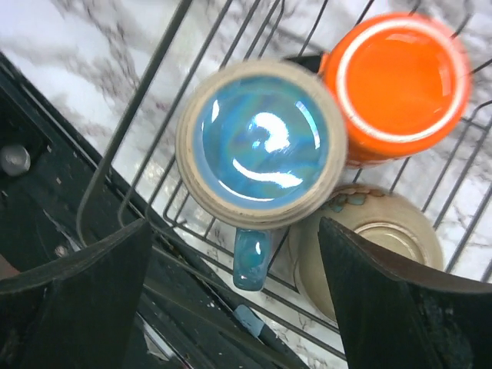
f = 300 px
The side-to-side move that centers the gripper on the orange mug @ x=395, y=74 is 0.090 m right.
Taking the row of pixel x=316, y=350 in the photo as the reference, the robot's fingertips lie above it.
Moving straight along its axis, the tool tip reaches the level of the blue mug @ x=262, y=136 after 0.030 m.
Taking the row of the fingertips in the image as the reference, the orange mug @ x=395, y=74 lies above it.
